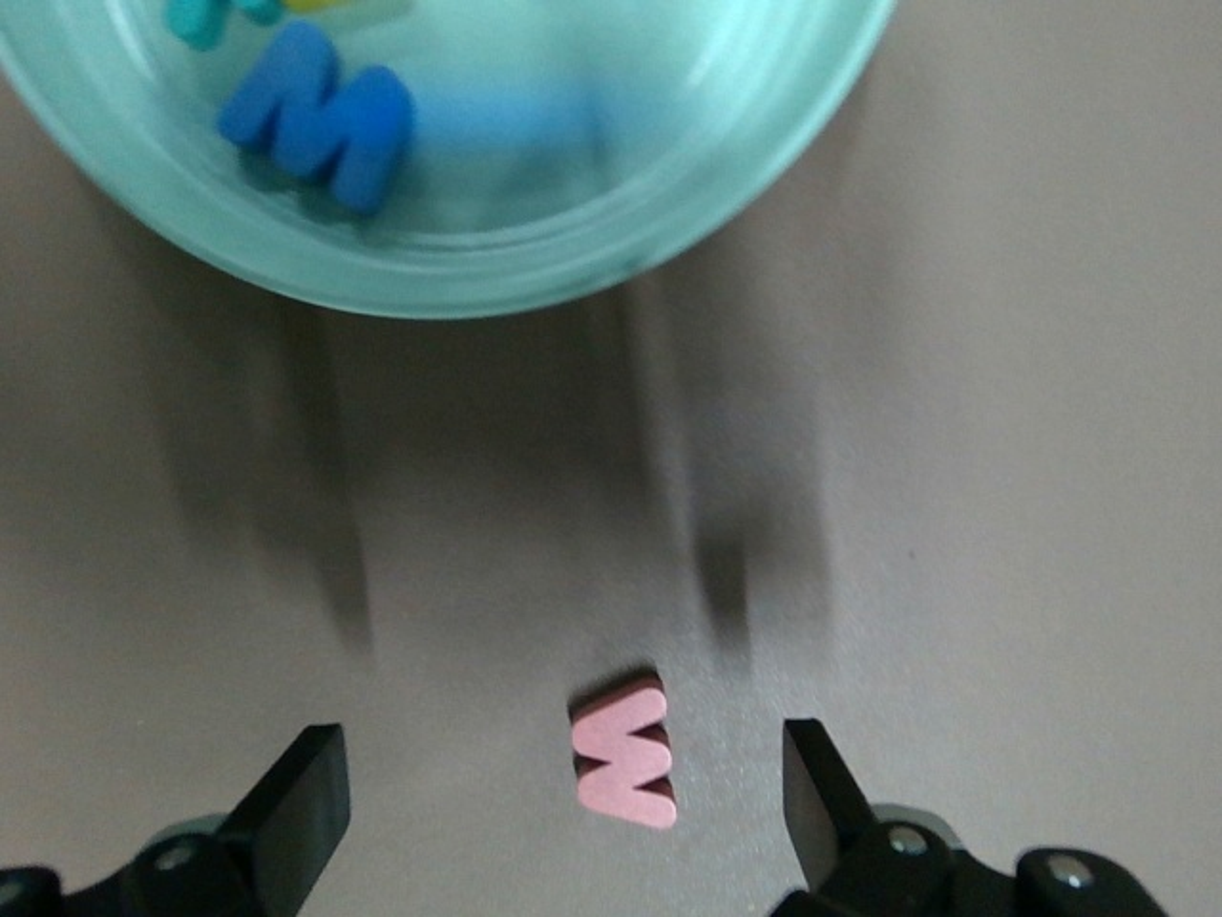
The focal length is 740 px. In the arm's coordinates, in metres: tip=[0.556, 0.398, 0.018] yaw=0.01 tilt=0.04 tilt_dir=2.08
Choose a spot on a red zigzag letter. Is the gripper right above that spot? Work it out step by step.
Red zigzag letter: pixel (625, 788)
Where the gripper would land: (573, 692)
Error right in the picture ~ 0.013 m
Error up in the picture ~ -0.022 m
Picture right, in the arm's axes = (cos(yaw), sin(yaw)) = (cos(0.01), sin(0.01)) = (1.000, 0.010)
Picture up, in the arm's axes = (-sin(yaw), cos(yaw)) = (-0.010, 1.000)
Move = error right * picture right + error up * picture up = 0.013 * (1.000, 0.010) + (-0.022) * (-0.010, 1.000) = (0.013, -0.022) m
New position = tip + move = (0.556, 0.398) + (0.013, -0.022) = (0.569, 0.376) m
Length of the move = sqrt(0.013**2 + (-0.022)**2) = 0.026 m
Lined up (within 0.02 m)? 0.026 >= 0.02, so no
